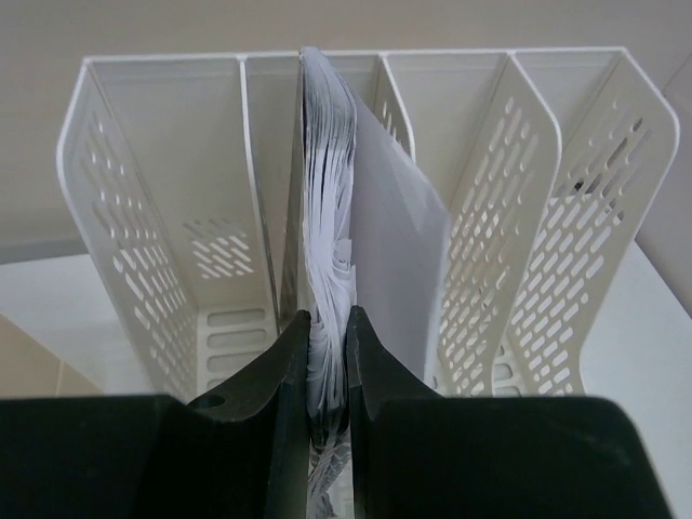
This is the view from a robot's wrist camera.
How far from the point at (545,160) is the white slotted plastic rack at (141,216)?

0.249 m

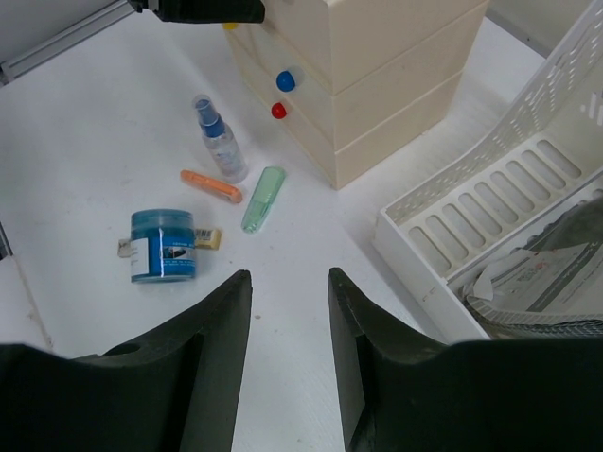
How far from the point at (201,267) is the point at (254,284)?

0.066 m

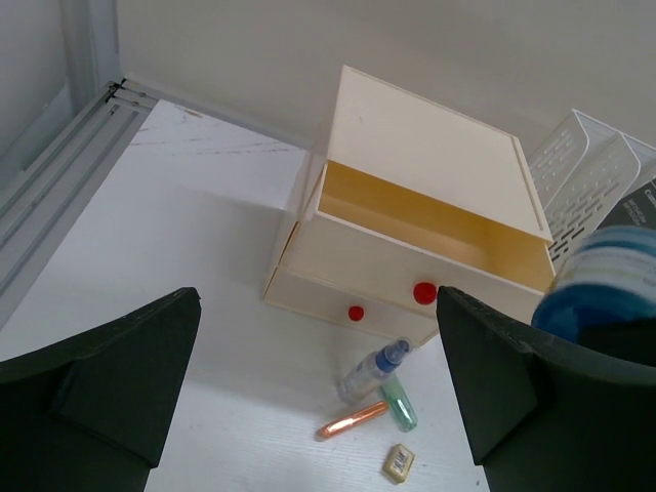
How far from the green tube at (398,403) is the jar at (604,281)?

0.337 m

